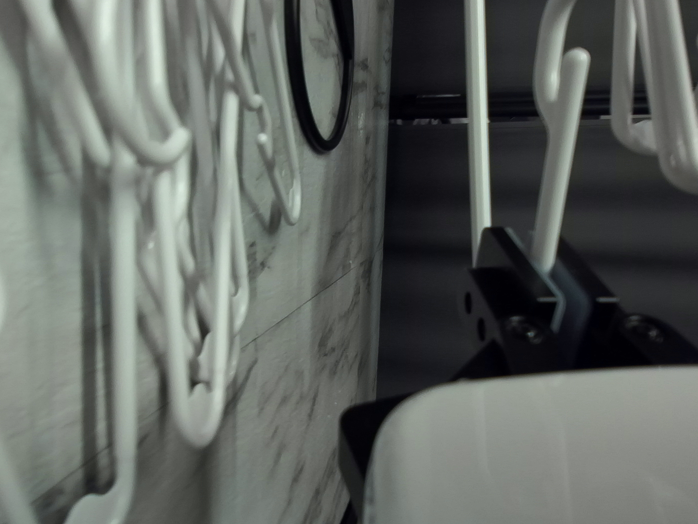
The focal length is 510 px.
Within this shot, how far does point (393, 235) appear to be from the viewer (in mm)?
858

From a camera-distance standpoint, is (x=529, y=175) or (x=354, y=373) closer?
(x=354, y=373)

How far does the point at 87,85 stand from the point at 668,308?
2.826 feet

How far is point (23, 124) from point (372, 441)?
112mm

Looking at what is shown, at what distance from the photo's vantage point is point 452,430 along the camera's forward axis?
0.233 feet

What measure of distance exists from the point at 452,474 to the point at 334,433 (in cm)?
48.0

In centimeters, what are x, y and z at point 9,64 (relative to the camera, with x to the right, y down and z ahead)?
(-8.1, -4.7, 11.7)

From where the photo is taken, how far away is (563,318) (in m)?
0.124

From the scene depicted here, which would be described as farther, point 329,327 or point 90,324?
point 329,327

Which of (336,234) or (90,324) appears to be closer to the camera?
(90,324)

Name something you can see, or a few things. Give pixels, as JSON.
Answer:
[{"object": "hanger", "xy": [557, 174]}]

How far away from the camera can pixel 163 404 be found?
7.83 inches

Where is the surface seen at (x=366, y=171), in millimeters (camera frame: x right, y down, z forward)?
(18, -98, 562)

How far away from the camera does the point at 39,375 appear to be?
0.442 feet

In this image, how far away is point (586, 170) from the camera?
0.785 m

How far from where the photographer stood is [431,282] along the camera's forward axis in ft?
2.823

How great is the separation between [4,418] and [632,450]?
13.7 cm

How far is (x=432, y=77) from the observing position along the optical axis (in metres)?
0.815
